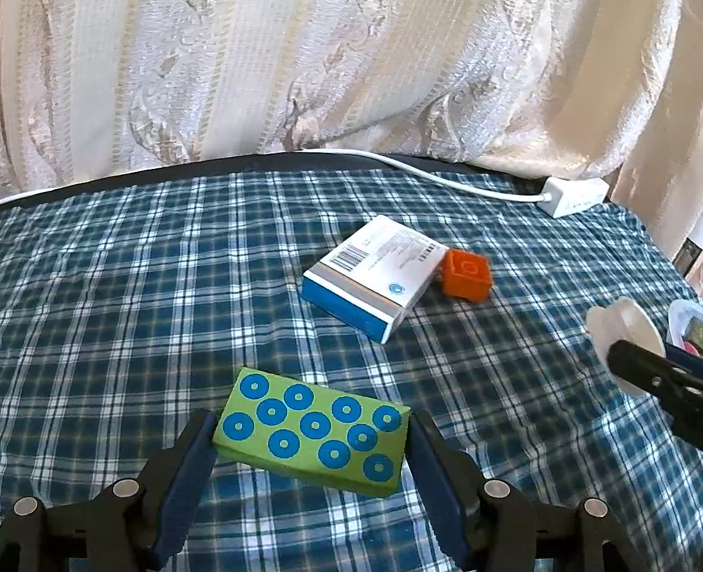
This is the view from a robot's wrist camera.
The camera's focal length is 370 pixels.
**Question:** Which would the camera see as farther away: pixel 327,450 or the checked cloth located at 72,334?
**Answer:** the checked cloth located at 72,334

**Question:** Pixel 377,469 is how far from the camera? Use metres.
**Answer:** 0.100 metres

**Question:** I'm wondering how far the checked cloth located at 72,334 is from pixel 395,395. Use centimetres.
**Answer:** 20.9 centimetres

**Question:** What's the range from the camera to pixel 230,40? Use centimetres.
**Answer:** 29.0 centimetres

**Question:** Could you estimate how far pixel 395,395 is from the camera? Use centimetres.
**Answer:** 19.4 centimetres

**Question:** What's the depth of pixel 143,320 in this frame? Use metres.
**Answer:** 0.205 metres

